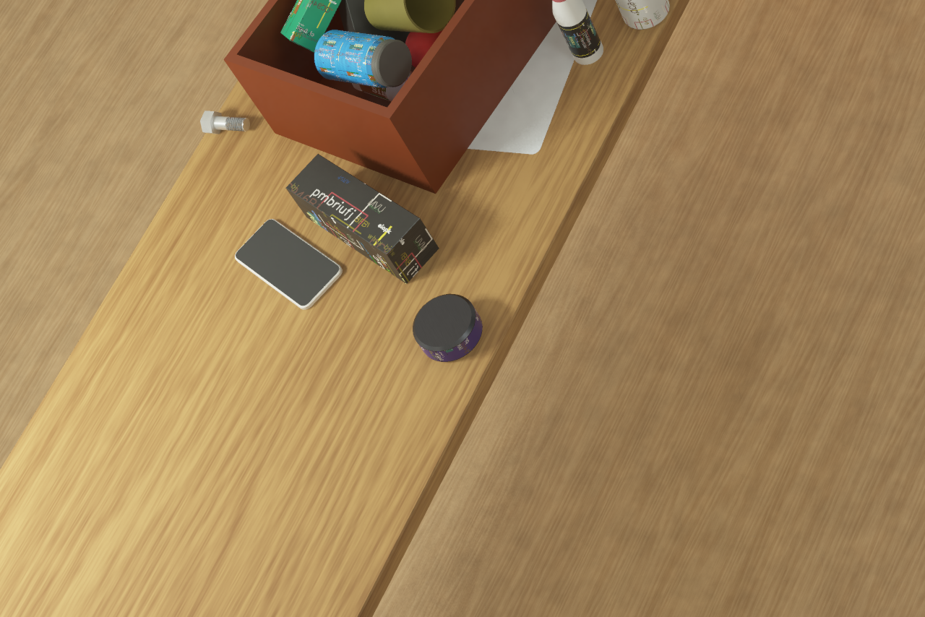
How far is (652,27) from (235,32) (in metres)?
1.674

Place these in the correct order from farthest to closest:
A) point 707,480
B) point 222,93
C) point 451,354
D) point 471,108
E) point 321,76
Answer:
point 222,93, point 707,480, point 321,76, point 471,108, point 451,354

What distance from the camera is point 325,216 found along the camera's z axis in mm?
2614

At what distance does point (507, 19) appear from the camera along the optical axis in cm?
265.2

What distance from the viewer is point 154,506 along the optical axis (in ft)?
8.320

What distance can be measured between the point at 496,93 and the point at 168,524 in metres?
0.729

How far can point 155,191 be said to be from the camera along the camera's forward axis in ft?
13.106

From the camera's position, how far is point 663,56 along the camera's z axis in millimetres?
3722

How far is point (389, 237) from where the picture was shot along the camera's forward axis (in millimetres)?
2544

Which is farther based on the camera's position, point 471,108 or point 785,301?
point 785,301

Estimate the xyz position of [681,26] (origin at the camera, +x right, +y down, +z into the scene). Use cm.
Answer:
(41.6, -53.6, 374.7)

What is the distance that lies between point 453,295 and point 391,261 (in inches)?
3.91

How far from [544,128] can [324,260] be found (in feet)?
1.128

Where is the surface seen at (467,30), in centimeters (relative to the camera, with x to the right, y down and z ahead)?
(0.7, -36.5, 259.0)

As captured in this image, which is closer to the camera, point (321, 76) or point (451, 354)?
point (451, 354)

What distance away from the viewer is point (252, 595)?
241.2 cm

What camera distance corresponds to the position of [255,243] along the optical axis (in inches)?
106.53
